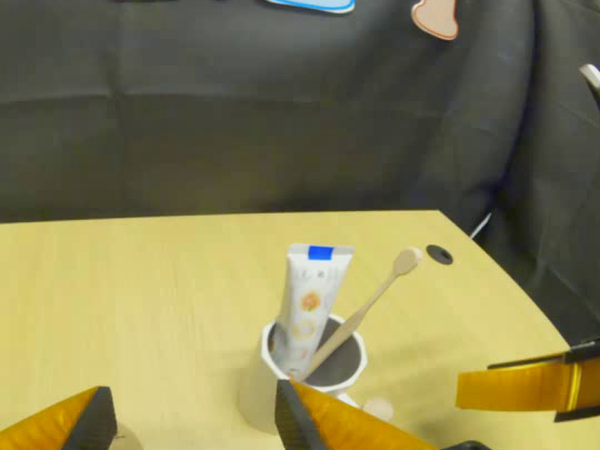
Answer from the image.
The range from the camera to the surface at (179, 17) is 0.415 m.
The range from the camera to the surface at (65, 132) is 0.418 m.
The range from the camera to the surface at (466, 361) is 0.389 m.
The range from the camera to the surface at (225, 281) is 0.417 m.
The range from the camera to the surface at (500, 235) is 0.875 m.
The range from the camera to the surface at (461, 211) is 0.910 m.
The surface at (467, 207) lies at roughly 0.914 m from the camera.
